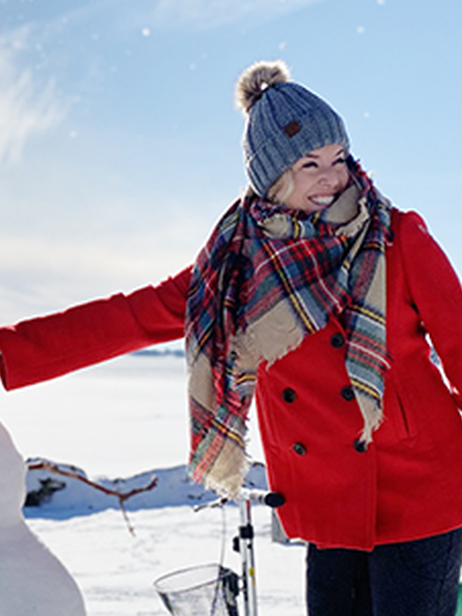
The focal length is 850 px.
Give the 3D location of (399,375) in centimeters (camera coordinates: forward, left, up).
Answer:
(190, -36, -15)

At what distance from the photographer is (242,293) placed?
1.95 metres

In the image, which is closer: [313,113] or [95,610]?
[313,113]

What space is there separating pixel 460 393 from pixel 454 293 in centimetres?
22

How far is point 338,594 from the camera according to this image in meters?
2.01

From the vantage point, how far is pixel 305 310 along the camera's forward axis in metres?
1.86

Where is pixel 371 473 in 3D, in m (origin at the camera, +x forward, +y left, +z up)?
(1.86, -0.30, -0.36)

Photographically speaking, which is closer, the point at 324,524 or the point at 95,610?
the point at 324,524

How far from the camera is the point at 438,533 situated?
1.86 metres

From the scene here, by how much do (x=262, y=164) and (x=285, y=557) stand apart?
4704 millimetres

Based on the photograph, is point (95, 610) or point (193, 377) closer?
point (193, 377)

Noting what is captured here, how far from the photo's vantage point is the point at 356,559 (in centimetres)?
201

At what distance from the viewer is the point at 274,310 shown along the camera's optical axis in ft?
6.14

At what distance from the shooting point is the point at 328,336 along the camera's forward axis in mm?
1903

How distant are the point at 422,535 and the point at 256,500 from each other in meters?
0.40

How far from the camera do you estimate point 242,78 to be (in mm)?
2154

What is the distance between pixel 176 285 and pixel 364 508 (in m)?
0.70

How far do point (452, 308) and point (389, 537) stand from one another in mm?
511

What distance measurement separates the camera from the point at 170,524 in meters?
7.34

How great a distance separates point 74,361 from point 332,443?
2.05 ft

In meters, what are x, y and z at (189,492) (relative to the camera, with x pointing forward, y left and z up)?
(8.54, 0.42, -1.88)
